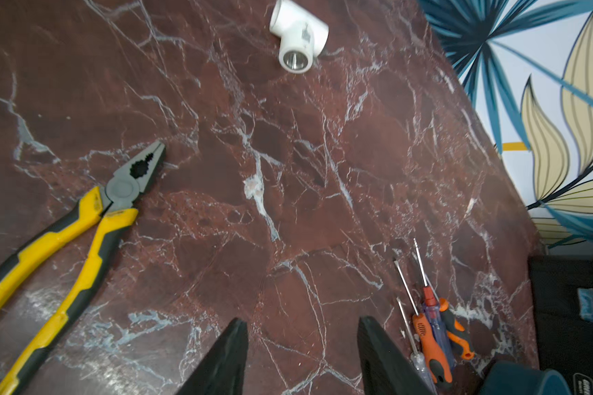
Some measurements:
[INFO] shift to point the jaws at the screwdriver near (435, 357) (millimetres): 162 right, then 204 down
